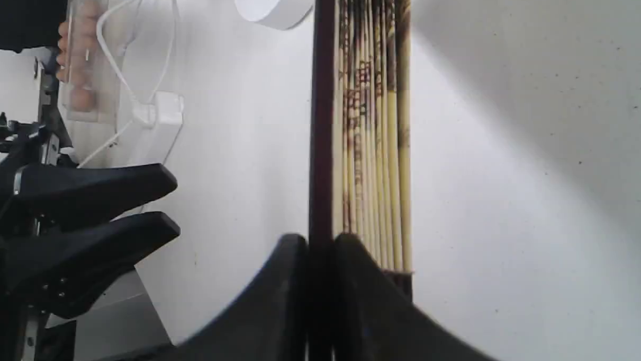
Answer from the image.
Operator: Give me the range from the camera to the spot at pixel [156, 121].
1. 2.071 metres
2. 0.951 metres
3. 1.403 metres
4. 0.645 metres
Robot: 4
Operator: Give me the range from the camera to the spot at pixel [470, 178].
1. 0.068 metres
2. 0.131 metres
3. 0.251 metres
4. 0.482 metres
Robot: 3
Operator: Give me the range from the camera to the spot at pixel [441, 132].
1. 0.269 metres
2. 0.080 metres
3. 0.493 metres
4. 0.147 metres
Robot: 1
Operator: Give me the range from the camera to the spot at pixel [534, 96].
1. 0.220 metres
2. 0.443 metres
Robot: 1
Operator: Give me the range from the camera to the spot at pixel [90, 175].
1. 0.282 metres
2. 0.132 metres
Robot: 1
